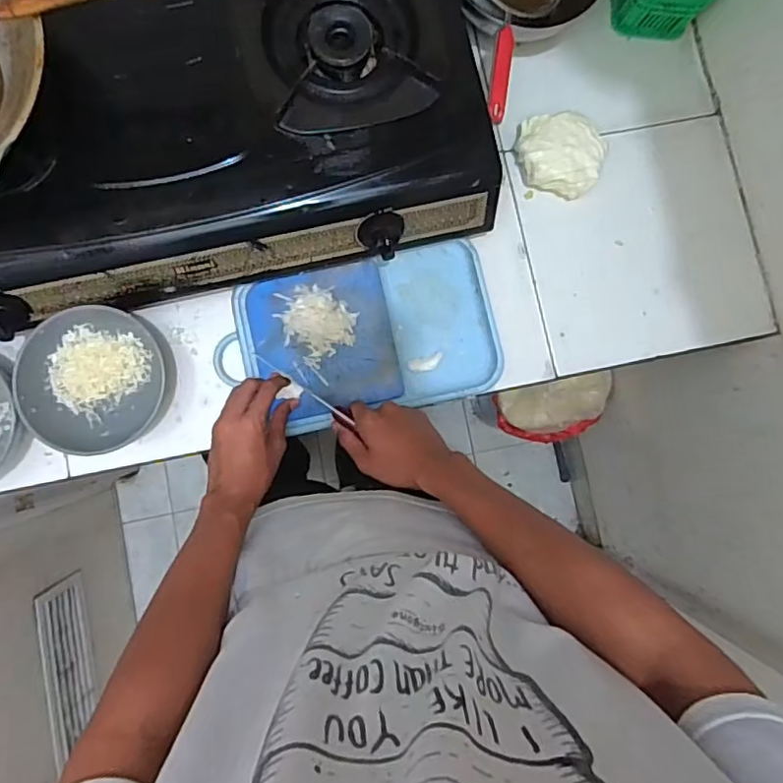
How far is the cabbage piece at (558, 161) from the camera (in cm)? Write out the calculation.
Edges: (512, 150), (605, 150)
Actual span ≈ 11.9 cm
Span in pixels = 605 - 512 = 93 px
Focal length ≈ 580 px
Depth = focal length * actual span / span in pixels = 580 * 11.9 / 93 = 74.2 cm
